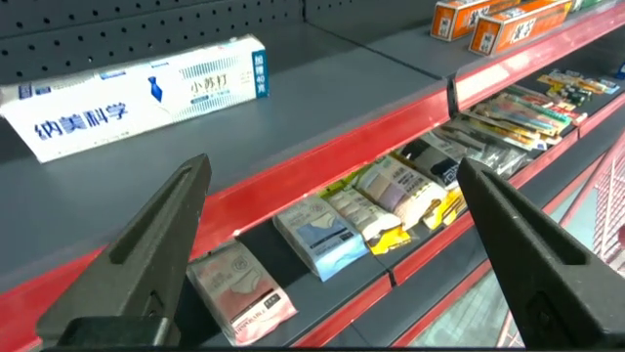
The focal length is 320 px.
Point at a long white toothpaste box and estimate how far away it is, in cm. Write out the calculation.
Location: (145, 99)
Endpoints: (128, 64), (142, 132)
Span in pixels = sqrt((142 - 128)^2 + (132 - 64)^2) = 69 px
Real span ≈ 6.3 cm
Distance = focal length * real span / span in pixels = 320 * 6.3 / 69 = 29.2 cm
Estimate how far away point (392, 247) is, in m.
0.716
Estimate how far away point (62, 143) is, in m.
0.282
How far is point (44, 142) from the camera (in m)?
0.274
